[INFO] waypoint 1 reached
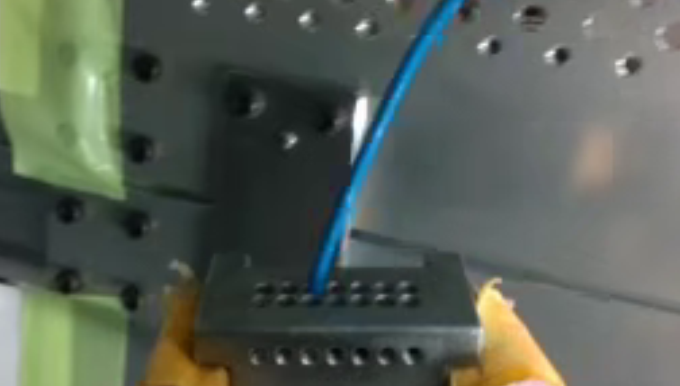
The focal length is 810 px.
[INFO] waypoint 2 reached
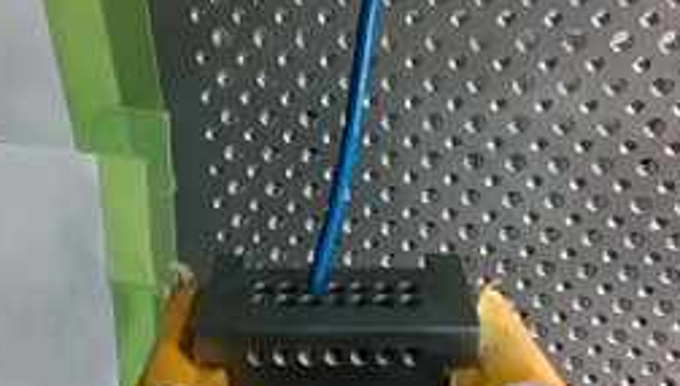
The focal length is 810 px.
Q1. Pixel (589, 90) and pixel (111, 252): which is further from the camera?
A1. Pixel (111, 252)

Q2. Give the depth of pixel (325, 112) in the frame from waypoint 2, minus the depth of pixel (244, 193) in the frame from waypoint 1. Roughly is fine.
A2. 11 cm

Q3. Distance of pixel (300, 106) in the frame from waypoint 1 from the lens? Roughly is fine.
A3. Roughly 27 cm

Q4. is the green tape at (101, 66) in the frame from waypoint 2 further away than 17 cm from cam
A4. Yes

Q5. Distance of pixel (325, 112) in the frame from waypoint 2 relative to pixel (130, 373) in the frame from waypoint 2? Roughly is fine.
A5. Roughly 22 cm

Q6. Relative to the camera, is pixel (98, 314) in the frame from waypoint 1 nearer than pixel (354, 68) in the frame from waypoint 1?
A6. No

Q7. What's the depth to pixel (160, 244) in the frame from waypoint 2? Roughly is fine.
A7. Roughly 44 cm

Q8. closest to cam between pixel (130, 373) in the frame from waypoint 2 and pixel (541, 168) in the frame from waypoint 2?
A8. Pixel (541, 168) in the frame from waypoint 2

